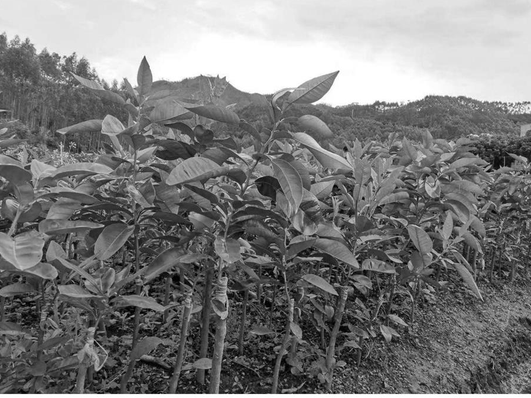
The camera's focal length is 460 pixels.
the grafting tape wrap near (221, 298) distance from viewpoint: 0.95 m
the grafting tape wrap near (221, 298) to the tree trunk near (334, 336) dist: 0.47 m
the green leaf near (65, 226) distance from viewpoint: 0.92 m
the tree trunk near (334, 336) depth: 1.27 m
